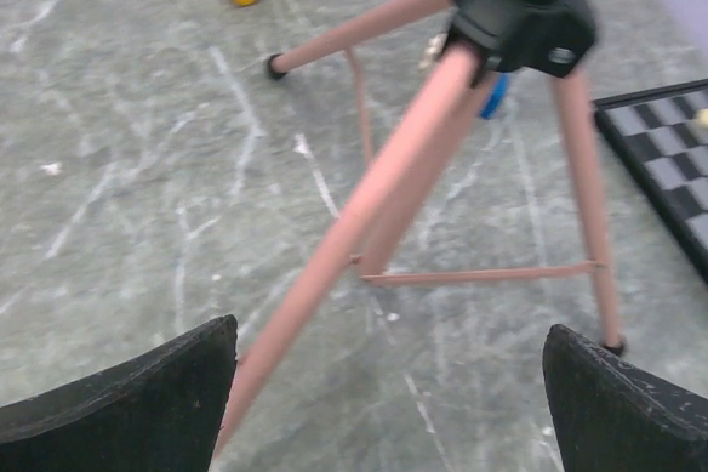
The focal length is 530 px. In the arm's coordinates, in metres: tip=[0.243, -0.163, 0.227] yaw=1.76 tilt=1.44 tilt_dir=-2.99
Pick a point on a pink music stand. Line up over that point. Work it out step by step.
Pink music stand: pixel (383, 205)
Spot straight below the gripper: (286, 467)
Gap right in the image ≈ 0.001 m
Gap up in the image ≈ 0.056 m
Image right, in the arm's axes = (cos(yaw), sin(yaw)) = (cos(1.76), sin(1.76)) = (-0.188, 0.982)
Image up, in the arm's axes = (-sin(yaw), cos(yaw)) = (-0.982, -0.188)
Move = gap right · image right + gap up · image up = 0.001 · (-0.188, 0.982) + 0.056 · (-0.982, -0.188) = (-0.055, -0.010) m
Goal = tip + move = (0.243, -0.163) + (-0.055, -0.010) = (0.188, -0.173) m
Distance to move = √((-0.055)² + (-0.010)²) = 0.056 m
Lined up before the move (within 0.02 m)? 0.056 ≥ 0.02, so no
